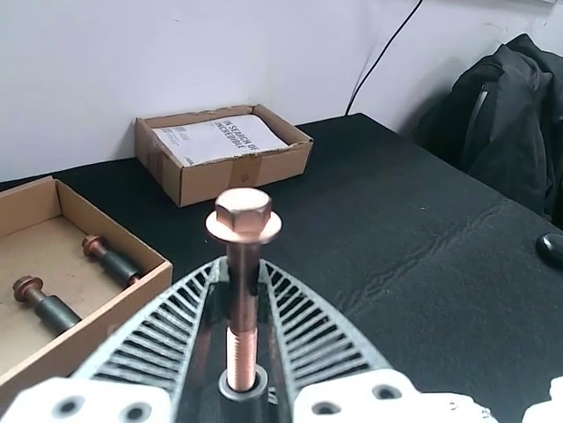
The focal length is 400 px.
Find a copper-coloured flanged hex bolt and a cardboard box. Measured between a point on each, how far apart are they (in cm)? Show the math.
Copper-coloured flanged hex bolt: at (124, 270), depth ≈ 39.8 cm
Cardboard box: at (194, 184), depth ≈ 52.6 cm
Offset across the image ≈ 10.3 cm
Depth offset = 52.6 − 39.8 = 12.8 cm
Straight-line distance = √(offset across the image² + depth offset²) = √(10.3² + 12.8²) = 16.4 cm
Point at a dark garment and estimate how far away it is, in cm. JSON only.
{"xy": [497, 128], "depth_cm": 103.3}
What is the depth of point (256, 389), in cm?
16.4
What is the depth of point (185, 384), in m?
0.09
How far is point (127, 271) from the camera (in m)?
0.40
